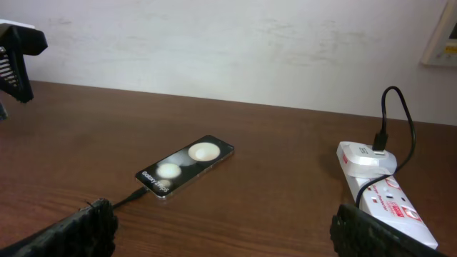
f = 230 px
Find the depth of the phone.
14 inches
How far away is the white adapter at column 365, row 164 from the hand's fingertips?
12 inches
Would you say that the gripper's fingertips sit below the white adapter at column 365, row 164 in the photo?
yes
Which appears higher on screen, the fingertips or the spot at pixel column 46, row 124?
the spot at pixel column 46, row 124
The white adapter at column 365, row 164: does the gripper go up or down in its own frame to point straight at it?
down
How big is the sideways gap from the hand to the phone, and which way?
left by 3 inches
